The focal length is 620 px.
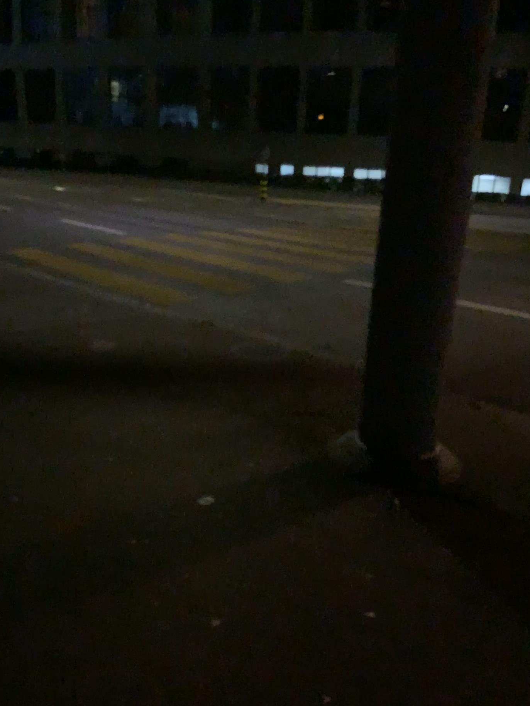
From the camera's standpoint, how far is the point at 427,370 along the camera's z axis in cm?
297

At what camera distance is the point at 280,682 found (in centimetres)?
183

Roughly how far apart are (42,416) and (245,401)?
124 centimetres

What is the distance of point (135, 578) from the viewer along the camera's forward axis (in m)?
2.26

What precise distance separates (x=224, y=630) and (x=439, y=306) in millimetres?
1680

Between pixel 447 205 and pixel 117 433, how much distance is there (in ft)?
6.91

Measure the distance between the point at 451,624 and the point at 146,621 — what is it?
1.00 meters

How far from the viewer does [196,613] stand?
6.90 ft

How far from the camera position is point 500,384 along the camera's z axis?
15.8 ft

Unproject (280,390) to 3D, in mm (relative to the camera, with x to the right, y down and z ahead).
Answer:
(103, 254, 4253)

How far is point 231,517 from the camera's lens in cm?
269

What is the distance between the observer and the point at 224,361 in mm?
4804

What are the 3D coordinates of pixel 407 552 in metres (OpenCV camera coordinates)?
(0.56, 0.79, 2.48)

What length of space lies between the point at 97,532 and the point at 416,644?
1.30 m

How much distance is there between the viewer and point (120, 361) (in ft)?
15.5

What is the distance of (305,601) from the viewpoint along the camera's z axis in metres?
2.18

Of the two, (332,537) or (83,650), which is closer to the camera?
(83,650)

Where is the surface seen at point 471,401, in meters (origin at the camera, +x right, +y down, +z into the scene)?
(1.43, 0.34, 4.34)

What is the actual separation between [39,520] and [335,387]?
91.3 inches
